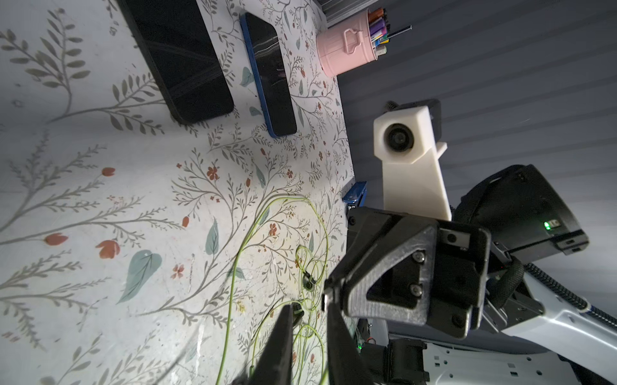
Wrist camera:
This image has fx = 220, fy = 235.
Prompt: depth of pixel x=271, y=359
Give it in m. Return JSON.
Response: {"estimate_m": 0.066}

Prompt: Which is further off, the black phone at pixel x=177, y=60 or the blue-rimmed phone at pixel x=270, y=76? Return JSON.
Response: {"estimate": "blue-rimmed phone"}

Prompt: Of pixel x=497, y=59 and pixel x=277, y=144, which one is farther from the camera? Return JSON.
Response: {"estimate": "pixel x=497, y=59"}

